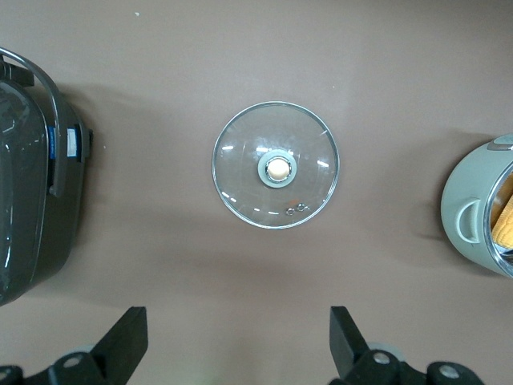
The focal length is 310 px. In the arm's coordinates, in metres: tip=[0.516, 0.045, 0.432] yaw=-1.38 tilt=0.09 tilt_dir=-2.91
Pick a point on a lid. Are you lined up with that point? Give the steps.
Lid: at (275, 160)
Where the gripper would land: (252, 188)
Offset right in the picture ≈ 0.042 m
Offset up in the picture ≈ 0.054 m
Picture right, in the arm's axes = (cos(yaw), sin(yaw)) = (cos(-1.38), sin(-1.38)) = (0.190, -0.982)
Picture up, in the arm's axes = (-sin(yaw), cos(yaw)) = (0.982, 0.190)
Move = offset right * picture right + offset up * picture up = 0.042 * (0.190, -0.982) + 0.054 * (0.982, 0.190) = (0.061, -0.031) m
New position = tip + move = (0.516, 0.045) + (0.061, -0.031) = (0.577, 0.014) m
Length of the move = sqrt(0.061^2 + (-0.031)^2) = 0.068 m
Lined up (within 0.02 m)? 0.068 >= 0.02, so no
